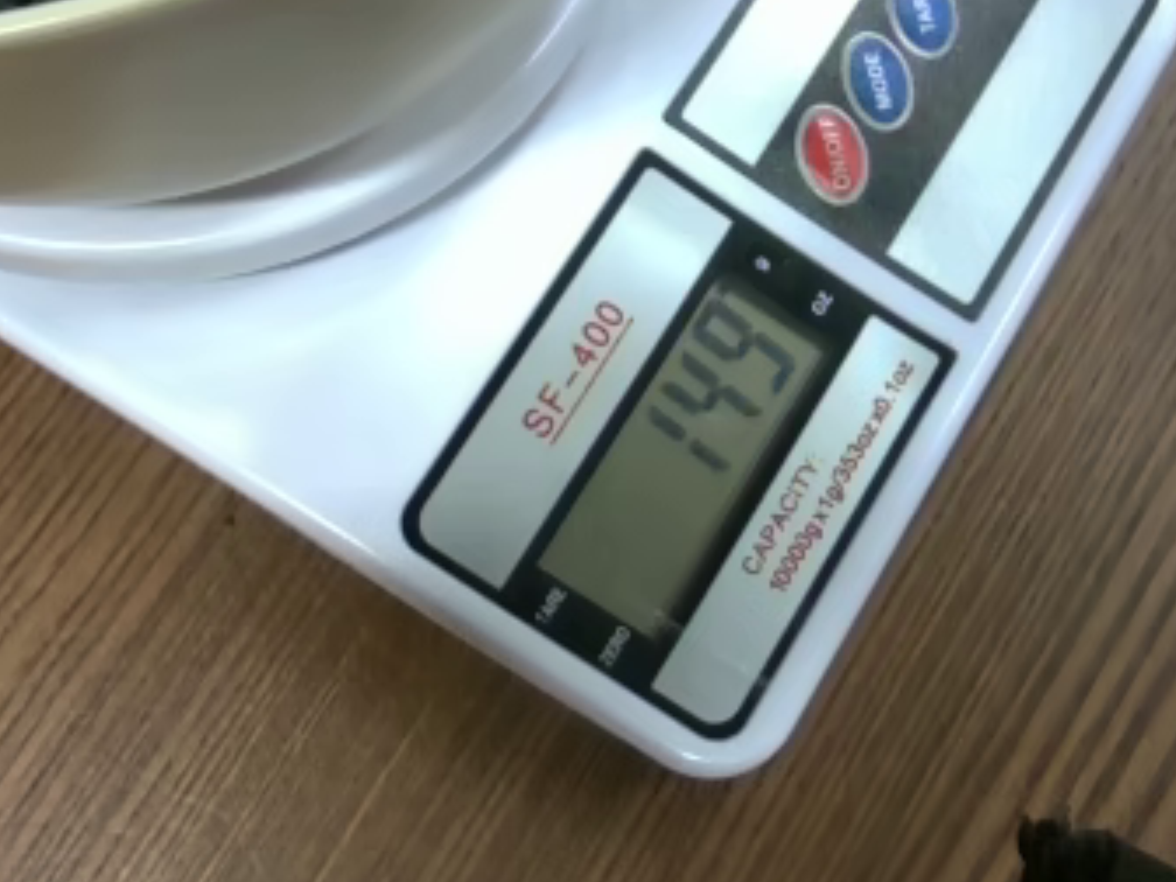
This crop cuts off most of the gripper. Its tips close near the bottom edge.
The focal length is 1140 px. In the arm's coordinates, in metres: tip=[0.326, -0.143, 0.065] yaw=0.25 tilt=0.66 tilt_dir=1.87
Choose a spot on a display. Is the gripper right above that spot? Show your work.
Display: at (719, 397)
Where the gripper would land: (530, 804)
Gap right in the image ≈ 0.027 m
Gap up in the image ≈ 0.058 m
Image right, in the arm's axes = (cos(yaw), sin(yaw)) = (cos(0.25), sin(0.25)) = (0.969, 0.247)
Image up, in the arm's axes = (-sin(yaw), cos(yaw)) = (-0.247, 0.969)
Move = gap right * image right + gap up * image up = 0.027 * (0.969, 0.247) + 0.058 * (-0.247, 0.969) = (0.012, 0.063) m
New position = tip + move = (0.326, -0.143) + (0.012, 0.063) = (0.338, -0.080) m
Distance to move = sqrt(0.012^2 + 0.063^2) = 0.064 m
Lined up (within 0.02 m)? 0.064 >= 0.02, so no
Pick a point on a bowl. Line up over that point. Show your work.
Bowl: at (152, 89)
Where the gripper would land: (530, 804)
Gap right in the image ≈ -0.030 m
Gap up in the image ≈ 0.065 m
Image right, in the arm's axes = (cos(yaw), sin(yaw)) = (cos(0.25), sin(0.25)) = (0.969, 0.247)
Image up, in the arm's axes = (-sin(yaw), cos(yaw)) = (-0.247, 0.969)
Move = gap right * image right + gap up * image up = -0.030 * (0.969, 0.247) + 0.065 * (-0.247, 0.969) = (-0.045, 0.056) m
New position = tip + move = (0.326, -0.143) + (-0.045, 0.056) = (0.281, -0.087) m
Distance to move = sqrt((-0.045)^2 + 0.056^2) = 0.072 m
Lined up to begin with (within 0.02 m)? 0.072 >= 0.02, so no
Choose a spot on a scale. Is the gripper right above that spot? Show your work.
Scale: at (596, 383)
Where the gripper would land: (530, 804)
Gap right in the image ≈ 0.010 m
Gap up in the image ≈ 0.059 m
Image right, in the arm's axes = (cos(yaw), sin(yaw)) = (cos(0.25), sin(0.25)) = (0.969, 0.247)
Image up, in the arm's axes = (-sin(yaw), cos(yaw)) = (-0.247, 0.969)
Move = gap right * image right + gap up * image up = 0.010 * (0.969, 0.247) + 0.059 * (-0.247, 0.969) = (-0.005, 0.060) m
New position = tip + move = (0.326, -0.143) + (-0.005, 0.060) = (0.321, -0.083) m
Distance to move = sqrt((-0.005)^2 + 0.060^2) = 0.060 m
Lined up (within 0.02 m)? 0.060 >= 0.02, so no
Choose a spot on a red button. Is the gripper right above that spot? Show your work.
Red button: at (831, 145)
Where the gripper would land: (530, 804)
Gap right in the image ≈ 0.046 m
Gap up in the image ≈ 0.098 m
Image right, in the arm's axes = (cos(yaw), sin(yaw)) = (cos(0.25), sin(0.25)) = (0.969, 0.247)
Image up, in the arm's axes = (-sin(yaw), cos(yaw)) = (-0.247, 0.969)
Move = gap right * image right + gap up * image up = 0.046 * (0.969, 0.247) + 0.098 * (-0.247, 0.969) = (0.020, 0.106) m
New position = tip + move = (0.326, -0.143) + (0.020, 0.106) = (0.346, -0.037) m
Distance to move = sqrt(0.020^2 + 0.106^2) = 0.108 m
Lined up (within 0.02 m)? 0.108 >= 0.02, so no
